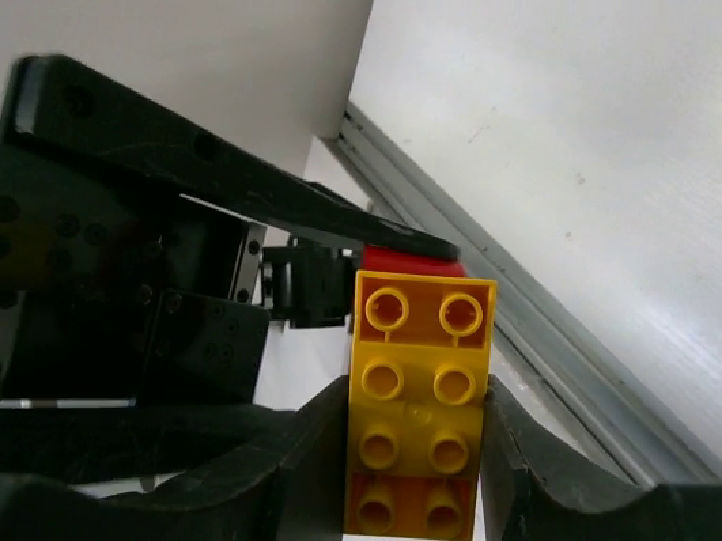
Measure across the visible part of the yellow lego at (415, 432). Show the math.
Real size ≈ 6.0 cm
Endpoints: (408, 535), (427, 276)
Apparent size = √((427 - 408)² + (535 - 276)²) = 260 px
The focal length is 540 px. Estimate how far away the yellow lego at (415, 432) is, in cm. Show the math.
Depth = focal length · real size / apparent size = 540 · 6.0 / 260 = 12.5 cm
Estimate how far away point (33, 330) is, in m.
0.154
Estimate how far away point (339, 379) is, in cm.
13.5
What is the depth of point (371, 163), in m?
0.633
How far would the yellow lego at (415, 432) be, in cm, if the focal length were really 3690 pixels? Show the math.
Depth = focal length · real size / apparent size = 3690 · 6.0 / 260 = 85.2 cm
